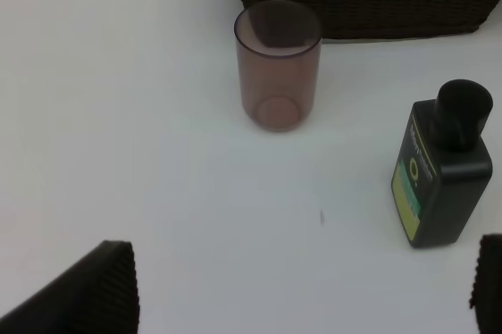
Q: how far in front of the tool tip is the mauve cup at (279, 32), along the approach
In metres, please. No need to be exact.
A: 0.33
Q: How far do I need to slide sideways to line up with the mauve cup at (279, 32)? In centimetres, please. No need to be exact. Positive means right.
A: -1
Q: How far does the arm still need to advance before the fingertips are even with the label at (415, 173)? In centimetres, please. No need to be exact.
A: 23
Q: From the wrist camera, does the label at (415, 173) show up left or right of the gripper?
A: right
